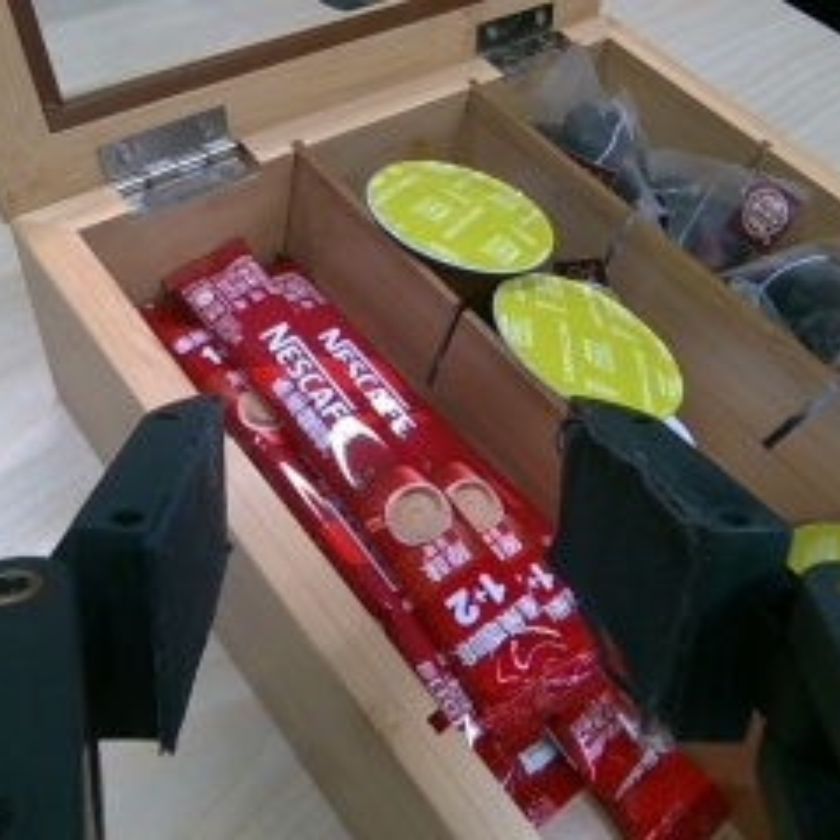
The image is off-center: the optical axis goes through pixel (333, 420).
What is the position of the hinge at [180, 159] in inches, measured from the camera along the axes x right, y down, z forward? [-1.6, -2.8, 8.0]
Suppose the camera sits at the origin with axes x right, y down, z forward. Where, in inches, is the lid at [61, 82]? [-2.6, -3.2, 7.2]
